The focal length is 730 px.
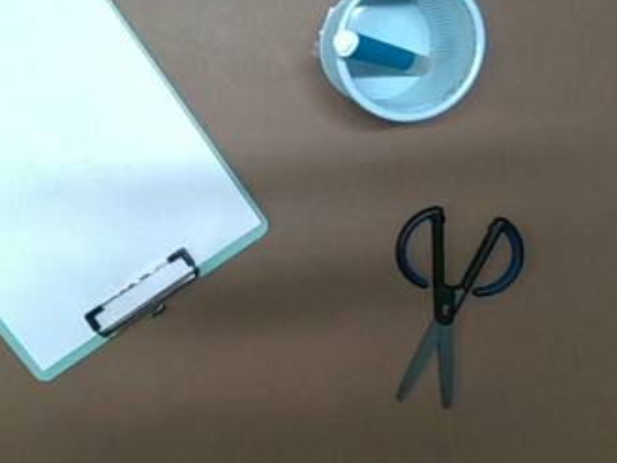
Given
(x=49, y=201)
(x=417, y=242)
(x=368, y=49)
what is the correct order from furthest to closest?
(x=417, y=242) > (x=49, y=201) > (x=368, y=49)

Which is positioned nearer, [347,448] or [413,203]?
[413,203]

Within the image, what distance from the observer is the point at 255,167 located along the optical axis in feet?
1.781

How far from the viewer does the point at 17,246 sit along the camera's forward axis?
53.5 cm

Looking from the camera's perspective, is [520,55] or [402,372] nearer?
[520,55]

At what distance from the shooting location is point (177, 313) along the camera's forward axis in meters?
0.561

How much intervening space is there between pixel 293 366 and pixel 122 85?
254mm

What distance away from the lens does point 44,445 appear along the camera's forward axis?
572 mm

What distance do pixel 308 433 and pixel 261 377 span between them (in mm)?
62

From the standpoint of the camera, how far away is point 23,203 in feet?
1.734

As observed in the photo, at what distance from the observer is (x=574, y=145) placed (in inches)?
22.15

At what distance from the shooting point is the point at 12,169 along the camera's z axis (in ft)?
1.715

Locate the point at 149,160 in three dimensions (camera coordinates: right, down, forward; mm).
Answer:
(-119, -53, 531)

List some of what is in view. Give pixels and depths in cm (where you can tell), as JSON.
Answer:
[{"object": "blue marker", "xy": [381, 53], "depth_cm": 45.5}, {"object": "pale blue mesh cup", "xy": [437, 83]}]

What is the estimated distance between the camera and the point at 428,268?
57.0 centimetres

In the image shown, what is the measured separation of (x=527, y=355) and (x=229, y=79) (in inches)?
12.58

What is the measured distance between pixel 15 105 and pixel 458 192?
13.23 inches

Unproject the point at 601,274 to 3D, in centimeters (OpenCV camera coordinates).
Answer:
(22.7, 3.4, 58.6)
